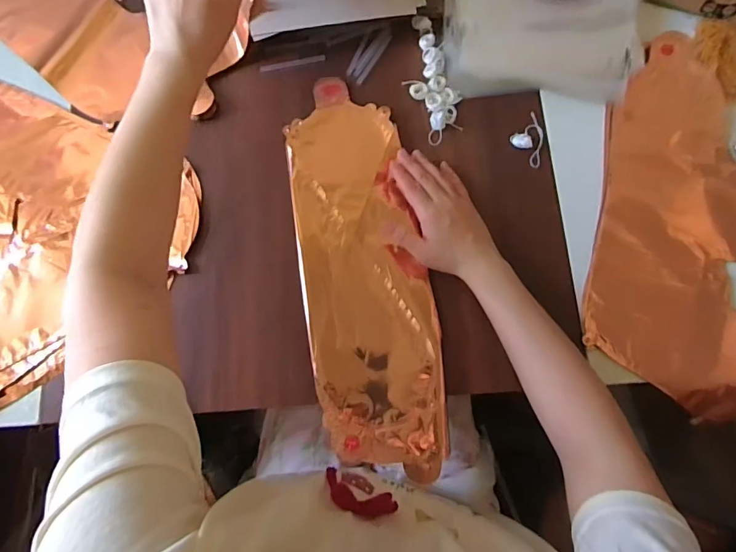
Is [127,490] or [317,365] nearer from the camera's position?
[127,490]

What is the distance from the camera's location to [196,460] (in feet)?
0.97

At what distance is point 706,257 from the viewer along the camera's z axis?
491 mm

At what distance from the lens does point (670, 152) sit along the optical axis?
518mm

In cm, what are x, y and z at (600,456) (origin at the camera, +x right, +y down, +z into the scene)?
(19.7, 15.3, 37.4)

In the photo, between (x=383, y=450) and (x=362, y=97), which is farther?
(x=362, y=97)

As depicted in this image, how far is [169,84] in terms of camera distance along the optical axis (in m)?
0.37

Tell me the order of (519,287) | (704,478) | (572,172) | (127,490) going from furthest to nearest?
(704,478) → (572,172) → (519,287) → (127,490)

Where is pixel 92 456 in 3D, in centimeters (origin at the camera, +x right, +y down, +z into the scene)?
(-15.2, 9.9, 24.3)

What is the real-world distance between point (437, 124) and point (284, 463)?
47.8cm

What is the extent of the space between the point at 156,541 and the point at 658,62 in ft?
2.26

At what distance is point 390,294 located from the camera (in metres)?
0.47

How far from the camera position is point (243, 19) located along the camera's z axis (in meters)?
0.51

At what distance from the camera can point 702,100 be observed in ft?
1.74

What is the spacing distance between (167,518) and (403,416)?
10.20 inches

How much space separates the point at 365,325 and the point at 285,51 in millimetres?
356

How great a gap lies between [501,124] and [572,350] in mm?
278

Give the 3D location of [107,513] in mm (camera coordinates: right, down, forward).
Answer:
(-131, 119, 221)

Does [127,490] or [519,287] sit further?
[519,287]

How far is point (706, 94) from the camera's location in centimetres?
53.3

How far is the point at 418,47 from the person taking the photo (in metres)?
0.55

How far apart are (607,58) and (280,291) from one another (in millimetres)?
479

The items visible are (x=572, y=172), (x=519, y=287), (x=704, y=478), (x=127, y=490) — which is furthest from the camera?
(x=704, y=478)
